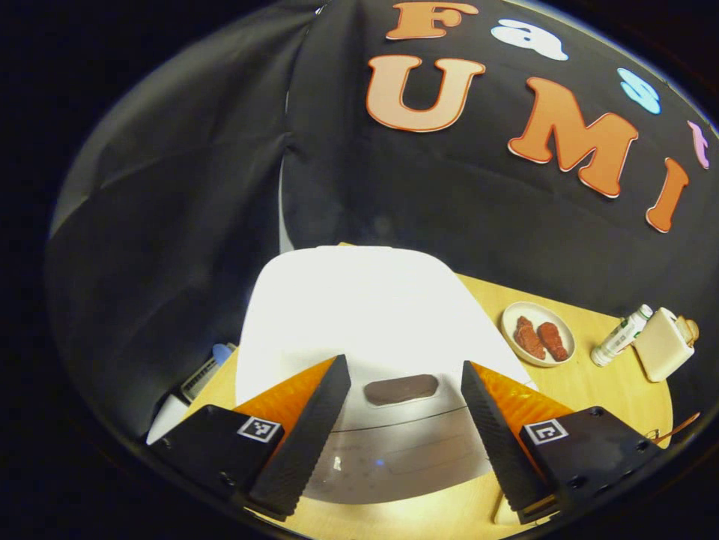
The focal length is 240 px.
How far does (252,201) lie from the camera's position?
0.727 m

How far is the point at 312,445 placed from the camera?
0.270ft

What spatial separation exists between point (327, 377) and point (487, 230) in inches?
21.31

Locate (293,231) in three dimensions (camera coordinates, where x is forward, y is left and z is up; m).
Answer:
(0.904, 0.263, 0.168)

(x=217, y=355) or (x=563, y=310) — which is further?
(x=217, y=355)

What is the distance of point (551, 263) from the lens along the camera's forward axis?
0.477 meters

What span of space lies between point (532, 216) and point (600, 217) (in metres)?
0.199

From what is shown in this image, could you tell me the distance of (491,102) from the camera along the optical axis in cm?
33.8

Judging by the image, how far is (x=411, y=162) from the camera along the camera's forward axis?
1.652ft

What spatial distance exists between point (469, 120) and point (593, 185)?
1.143 feet

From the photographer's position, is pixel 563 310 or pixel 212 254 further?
pixel 212 254

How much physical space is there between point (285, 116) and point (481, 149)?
634 mm

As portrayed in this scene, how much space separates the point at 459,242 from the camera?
22.43 inches

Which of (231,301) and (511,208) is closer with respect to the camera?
(511,208)

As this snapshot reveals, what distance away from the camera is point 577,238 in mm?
406

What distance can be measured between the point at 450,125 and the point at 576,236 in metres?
0.437

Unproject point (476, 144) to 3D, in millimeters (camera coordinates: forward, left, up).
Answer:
(415, -242, 321)

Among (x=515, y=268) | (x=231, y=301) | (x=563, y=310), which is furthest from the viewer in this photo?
(x=231, y=301)

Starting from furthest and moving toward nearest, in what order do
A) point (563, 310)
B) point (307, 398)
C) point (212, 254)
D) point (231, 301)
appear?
point (231, 301) → point (212, 254) → point (563, 310) → point (307, 398)

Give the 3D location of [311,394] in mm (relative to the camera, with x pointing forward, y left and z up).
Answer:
(111, 29, -74)

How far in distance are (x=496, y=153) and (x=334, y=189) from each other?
1.594 ft

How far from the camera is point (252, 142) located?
1.923 feet

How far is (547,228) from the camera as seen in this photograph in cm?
43.6
